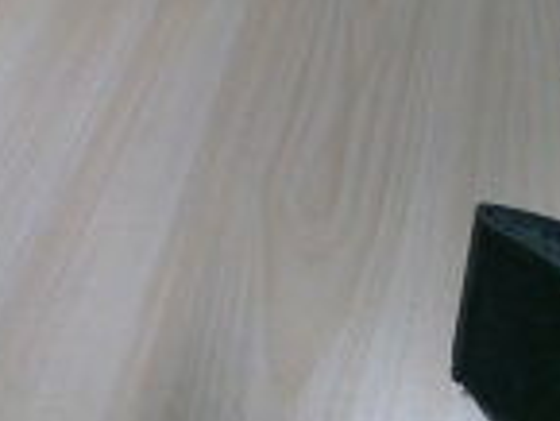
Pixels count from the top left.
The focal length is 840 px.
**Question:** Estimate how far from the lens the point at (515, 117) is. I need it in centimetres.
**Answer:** 27.0 centimetres

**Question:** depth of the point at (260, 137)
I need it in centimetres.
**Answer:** 24.0 centimetres

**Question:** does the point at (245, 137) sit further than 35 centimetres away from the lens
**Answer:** no

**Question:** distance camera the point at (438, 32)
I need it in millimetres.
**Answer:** 289 millimetres

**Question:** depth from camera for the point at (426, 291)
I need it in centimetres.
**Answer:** 21.8 centimetres

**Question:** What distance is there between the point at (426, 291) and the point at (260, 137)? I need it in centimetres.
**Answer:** 6.2 centimetres

